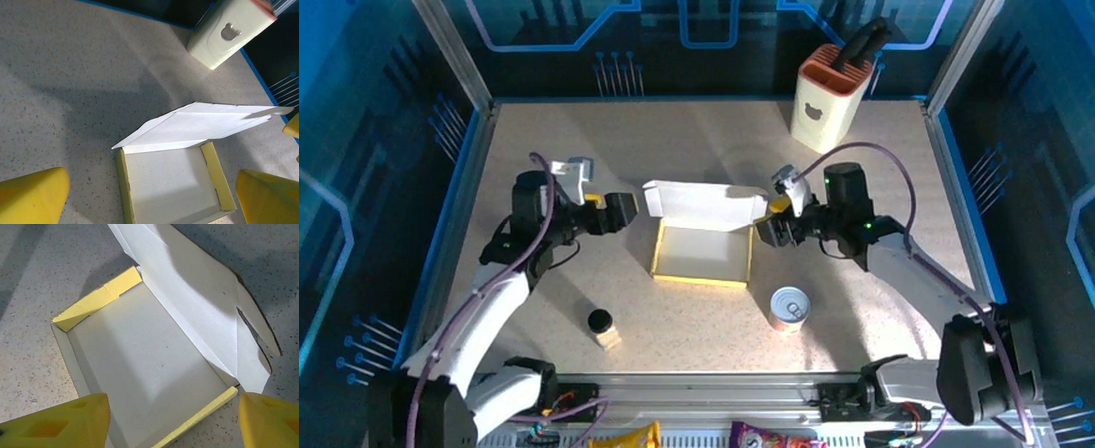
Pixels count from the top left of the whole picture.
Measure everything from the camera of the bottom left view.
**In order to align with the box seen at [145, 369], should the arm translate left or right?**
left

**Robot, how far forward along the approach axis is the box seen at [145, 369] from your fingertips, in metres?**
0.146

